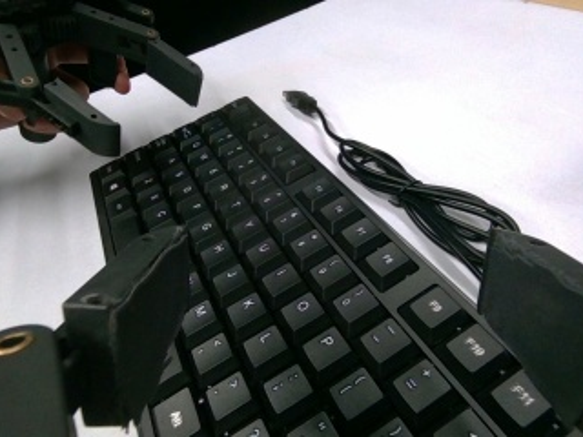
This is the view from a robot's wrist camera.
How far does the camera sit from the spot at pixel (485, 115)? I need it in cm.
25.3cm.
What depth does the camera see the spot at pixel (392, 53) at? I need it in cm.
34.2cm.
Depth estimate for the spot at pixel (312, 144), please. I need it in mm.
274mm.
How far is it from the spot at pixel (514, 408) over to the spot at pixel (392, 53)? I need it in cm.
30.3cm.
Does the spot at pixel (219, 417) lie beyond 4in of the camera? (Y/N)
Y.
